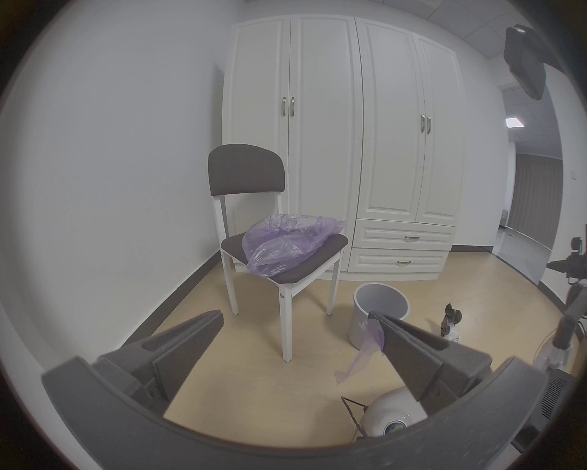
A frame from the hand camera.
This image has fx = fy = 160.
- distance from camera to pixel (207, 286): 954 millimeters.
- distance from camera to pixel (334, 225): 578 millimeters.
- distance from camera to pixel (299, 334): 659 millimeters.
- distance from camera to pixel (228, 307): 798 millimeters.
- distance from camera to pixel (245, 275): 1096 millimeters.
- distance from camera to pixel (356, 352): 555 millimeters.
